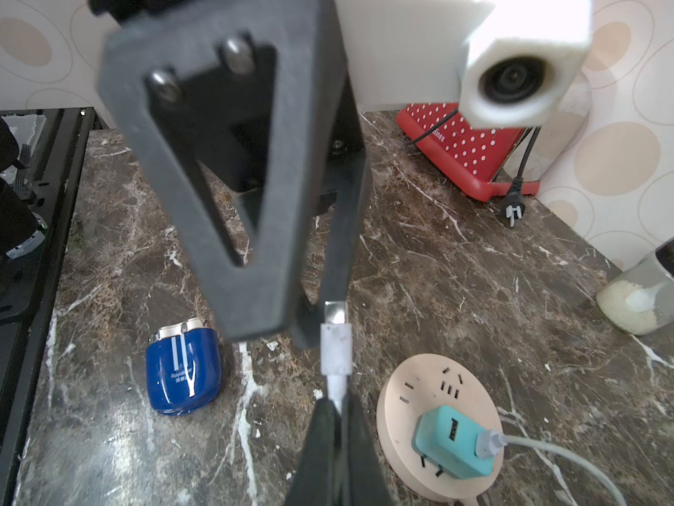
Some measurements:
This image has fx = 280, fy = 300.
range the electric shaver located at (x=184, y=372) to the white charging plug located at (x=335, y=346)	0.19 meters
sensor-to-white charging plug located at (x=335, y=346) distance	0.09 meters
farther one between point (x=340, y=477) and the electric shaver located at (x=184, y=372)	the electric shaver located at (x=184, y=372)
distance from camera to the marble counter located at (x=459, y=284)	0.37 meters
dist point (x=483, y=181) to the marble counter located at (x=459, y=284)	0.19 meters
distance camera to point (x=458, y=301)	0.35 meters
